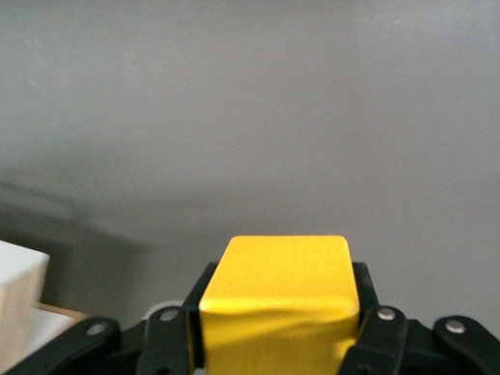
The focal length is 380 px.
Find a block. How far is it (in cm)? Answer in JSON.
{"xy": [280, 305], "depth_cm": 11.4}
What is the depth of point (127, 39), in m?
0.511
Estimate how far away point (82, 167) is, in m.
0.550
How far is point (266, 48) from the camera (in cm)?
50.8
